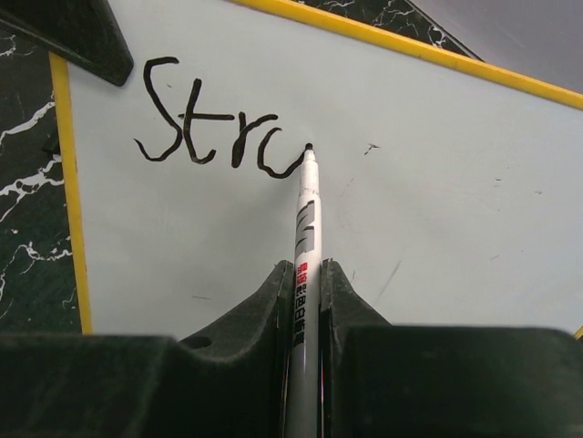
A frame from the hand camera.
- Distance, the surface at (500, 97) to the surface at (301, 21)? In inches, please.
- 3.7 in
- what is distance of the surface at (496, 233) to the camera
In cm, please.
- 21.8 cm
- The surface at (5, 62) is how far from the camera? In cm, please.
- 36.4 cm
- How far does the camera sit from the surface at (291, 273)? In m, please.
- 0.134 m
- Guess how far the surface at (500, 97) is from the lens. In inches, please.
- 6.8 in
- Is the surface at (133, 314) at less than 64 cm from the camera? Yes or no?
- Yes
